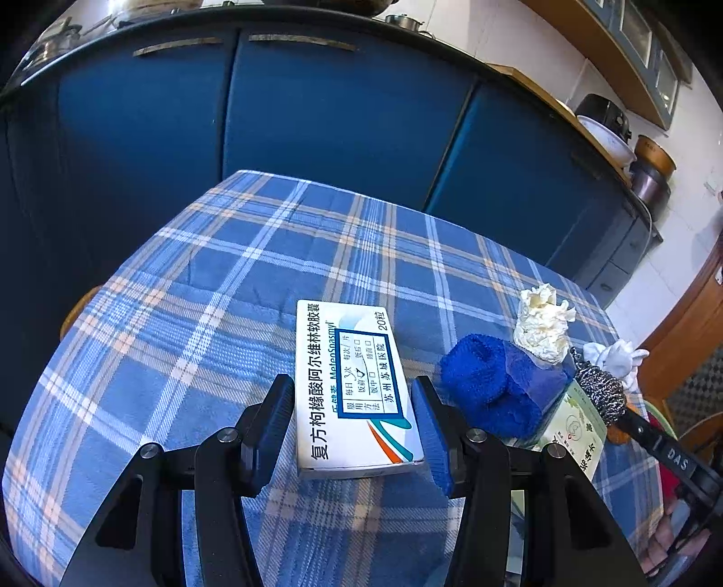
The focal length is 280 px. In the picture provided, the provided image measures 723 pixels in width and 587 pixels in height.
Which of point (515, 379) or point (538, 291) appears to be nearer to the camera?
point (515, 379)

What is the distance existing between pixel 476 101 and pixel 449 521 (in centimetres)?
54.2

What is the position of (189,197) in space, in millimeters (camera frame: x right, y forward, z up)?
(-289, 396, 195)

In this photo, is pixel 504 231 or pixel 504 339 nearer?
pixel 504 339

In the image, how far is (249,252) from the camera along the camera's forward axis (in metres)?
0.197

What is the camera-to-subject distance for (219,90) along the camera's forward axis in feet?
0.924

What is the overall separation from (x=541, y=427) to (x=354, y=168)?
1.462 ft

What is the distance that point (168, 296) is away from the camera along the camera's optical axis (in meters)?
0.152

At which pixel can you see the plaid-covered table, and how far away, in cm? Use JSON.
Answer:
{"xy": [190, 289], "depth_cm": 16.0}

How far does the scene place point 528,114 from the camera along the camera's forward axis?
0.350 meters

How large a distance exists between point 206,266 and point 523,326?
0.247m

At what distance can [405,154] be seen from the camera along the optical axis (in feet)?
1.379

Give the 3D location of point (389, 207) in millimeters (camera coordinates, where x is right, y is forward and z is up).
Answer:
(40, 303, 115)

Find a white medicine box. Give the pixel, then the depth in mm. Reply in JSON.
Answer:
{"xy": [348, 384], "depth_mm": 120}

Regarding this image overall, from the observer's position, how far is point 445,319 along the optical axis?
0.649ft

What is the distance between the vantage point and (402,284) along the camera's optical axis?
21.3 cm

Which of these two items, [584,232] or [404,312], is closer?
[404,312]

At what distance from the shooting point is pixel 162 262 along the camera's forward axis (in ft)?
0.556

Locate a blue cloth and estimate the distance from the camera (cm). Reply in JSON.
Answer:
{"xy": [488, 384], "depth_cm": 13.4}

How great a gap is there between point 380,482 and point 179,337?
0.132m
